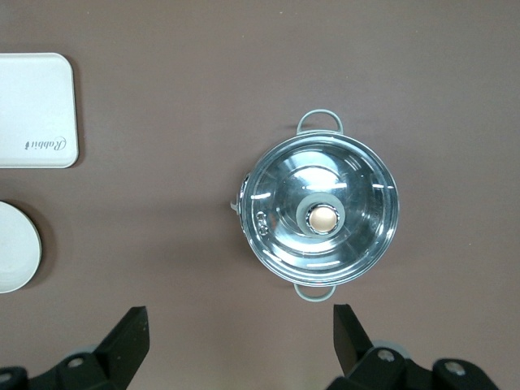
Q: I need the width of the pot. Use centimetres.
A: Around 24.2 centimetres
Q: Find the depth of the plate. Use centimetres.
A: Around 64.8 centimetres
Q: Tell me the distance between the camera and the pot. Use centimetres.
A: Around 43.3 centimetres
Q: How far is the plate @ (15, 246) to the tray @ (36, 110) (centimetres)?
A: Around 28.5 centimetres
